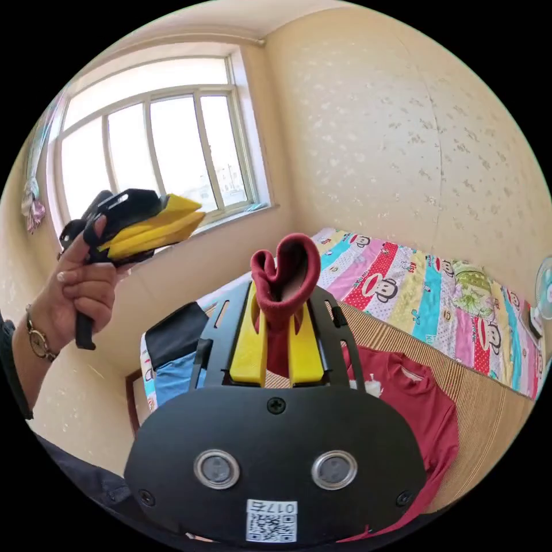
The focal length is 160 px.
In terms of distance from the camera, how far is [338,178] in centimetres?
105.7

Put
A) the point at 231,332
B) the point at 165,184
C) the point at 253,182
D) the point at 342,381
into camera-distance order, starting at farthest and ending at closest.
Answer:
the point at 253,182
the point at 165,184
the point at 231,332
the point at 342,381

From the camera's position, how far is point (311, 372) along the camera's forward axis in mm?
61

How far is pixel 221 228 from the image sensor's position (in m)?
1.18

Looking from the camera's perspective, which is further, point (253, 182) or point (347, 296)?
point (253, 182)

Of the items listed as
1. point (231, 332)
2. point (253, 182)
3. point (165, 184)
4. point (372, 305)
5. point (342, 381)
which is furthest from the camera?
point (253, 182)

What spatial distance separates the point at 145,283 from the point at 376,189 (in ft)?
5.85

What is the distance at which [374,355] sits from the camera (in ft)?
1.38

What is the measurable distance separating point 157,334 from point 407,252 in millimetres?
1504

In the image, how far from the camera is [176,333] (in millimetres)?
594

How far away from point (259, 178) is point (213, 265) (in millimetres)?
904

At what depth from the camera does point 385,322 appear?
0.52 m

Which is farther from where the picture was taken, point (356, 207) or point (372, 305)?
point (356, 207)

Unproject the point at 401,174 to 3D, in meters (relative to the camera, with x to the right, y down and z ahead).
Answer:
(0.805, -0.687, 0.700)

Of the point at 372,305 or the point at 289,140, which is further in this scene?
the point at 289,140

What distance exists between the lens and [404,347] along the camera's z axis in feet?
1.37

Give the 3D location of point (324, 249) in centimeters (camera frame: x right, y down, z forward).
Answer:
(34.2, -22.8, 108.2)

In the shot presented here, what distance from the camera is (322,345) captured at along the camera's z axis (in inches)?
2.77

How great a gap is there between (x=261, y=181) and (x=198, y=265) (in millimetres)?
938

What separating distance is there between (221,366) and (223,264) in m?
1.31

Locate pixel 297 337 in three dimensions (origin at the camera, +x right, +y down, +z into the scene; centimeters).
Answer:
(1.1, 2.7, 7.5)

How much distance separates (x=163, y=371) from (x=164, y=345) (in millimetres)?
125

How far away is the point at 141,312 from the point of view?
97.8cm
